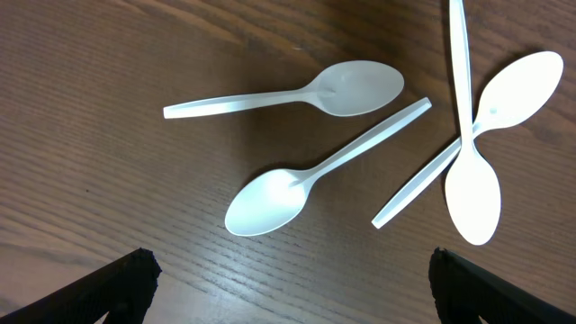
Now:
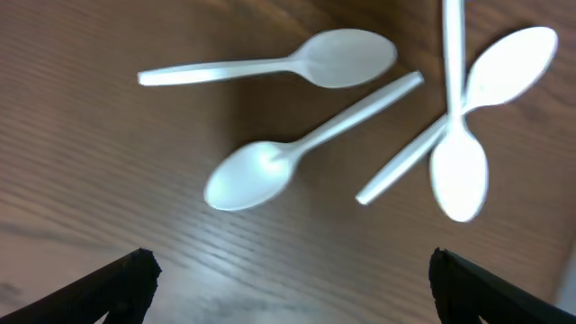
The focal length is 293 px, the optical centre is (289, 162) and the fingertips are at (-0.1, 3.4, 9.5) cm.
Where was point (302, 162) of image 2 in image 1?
[317, 188]
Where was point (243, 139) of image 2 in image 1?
[260, 166]
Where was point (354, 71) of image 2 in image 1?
[365, 100]
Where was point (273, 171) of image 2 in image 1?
[289, 197]
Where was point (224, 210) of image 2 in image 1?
[243, 235]
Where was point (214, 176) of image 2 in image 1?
[234, 203]
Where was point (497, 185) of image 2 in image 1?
[513, 206]
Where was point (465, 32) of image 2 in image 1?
[470, 59]
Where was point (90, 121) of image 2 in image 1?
[117, 153]
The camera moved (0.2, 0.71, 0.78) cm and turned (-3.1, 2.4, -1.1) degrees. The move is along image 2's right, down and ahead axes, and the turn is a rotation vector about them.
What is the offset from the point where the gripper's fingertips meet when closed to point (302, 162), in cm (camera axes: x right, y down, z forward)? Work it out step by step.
In image 1: (317, 188)
Lens distortion: small
Without the rotation = (317, 188) rotated by (3.1, -2.4, 1.1) degrees = (304, 172)
Disparity in y = 172 - 162 = 10 px
Pixels from centre = 172 - 162 = 10 px
Depth = (focal length * move down - pixels from centre * move ahead) / disparity = (293 * 0.71 - 10 * 0.78) / 10 = (208.03 - 7.8) / 10 = 200.23 / 10 = 20.0 cm
Right of the camera = (x - centre x) * depth / focal length = (302 - 289) * 20.0 / 293 = 0.9 cm
Down from the camera = (y - centre y) * depth / focal length = (162 - 162) * 20.0 / 293 = 0.0 cm
Offset = (right, down, depth) - fingertips = (0.9, 0.0, 20.0) - (-0.1, 3.4, 9.5) = (1.0, -3.4, 10.5) cm
Would the fingertips close on that exact spot? no
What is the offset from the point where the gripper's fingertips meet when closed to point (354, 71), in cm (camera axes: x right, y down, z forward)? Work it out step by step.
In image 1: (365, 100)
Lens distortion: small
Without the rotation = (365, 100) rotated by (3.1, -2.4, 1.1) degrees = (354, 85)
Disparity in y = 85 - 71 = 14 px
Pixels from centre = 85 - 162 = -77 px
Depth = (focal length * move down - pixels from centre * move ahead) / disparity = (293 * 0.71 - (-77) * 0.78) / 14 = (208.03 - (-60.06)) / 14 = 268.09 / 14 = 19.1 cm
Right of the camera = (x - centre x) * depth / focal length = (354 - 289) * 19.1 / 293 = 4.2 cm
Down from the camera = (y - centre y) * depth / focal length = (71 - 162) * 19.1 / 293 = -5.9 cm
Offset = (right, down, depth) - fingertips = (4.2, -5.9, 19.1) - (-0.1, 3.4, 9.5) = (4.3, -9.3, 9.6) cm
Would the fingertips close on that exact spot? no
